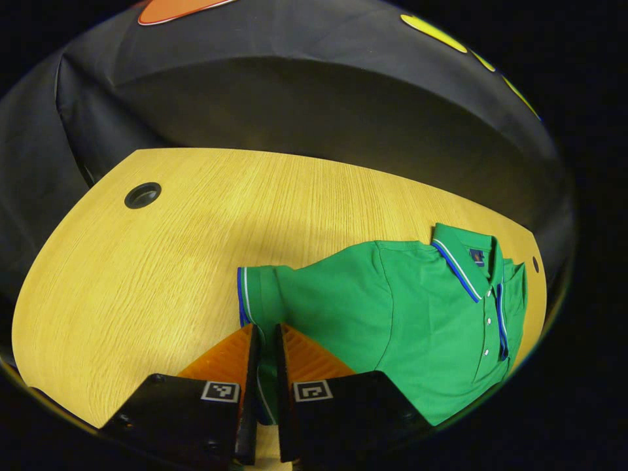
measured depth of the spot at (411, 322): 16.1 centimeters
distance from camera to the spot at (149, 196): 19.2 centimeters
spatial distance the spot at (112, 201) to the spot at (299, 292): 26.7 centimeters
spatial distance the spot at (411, 322) to the spot at (389, 243): 9.3 centimeters
the spot at (350, 231) range from camera: 21.1 centimeters
the spot at (195, 236) z distance from camera: 17.3 centimeters
